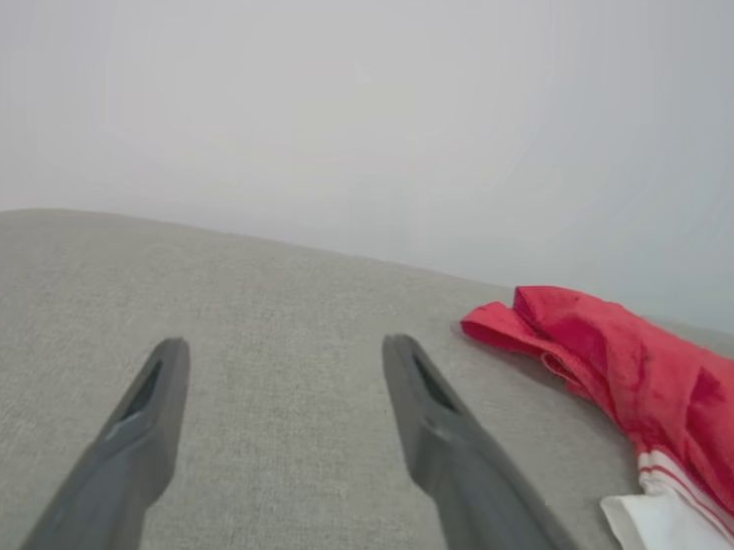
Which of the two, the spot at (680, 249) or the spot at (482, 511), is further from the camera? The spot at (680, 249)
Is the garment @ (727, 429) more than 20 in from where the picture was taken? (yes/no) No
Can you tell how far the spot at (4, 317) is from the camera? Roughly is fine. 10 in
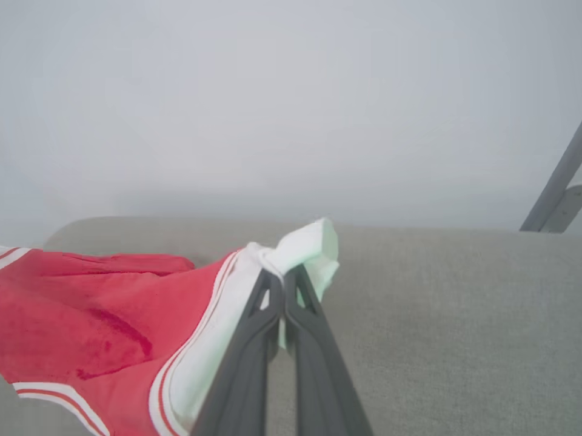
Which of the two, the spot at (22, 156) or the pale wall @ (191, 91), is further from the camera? The spot at (22, 156)
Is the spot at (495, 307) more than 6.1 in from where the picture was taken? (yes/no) Yes
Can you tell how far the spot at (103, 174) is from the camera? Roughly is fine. 26 in
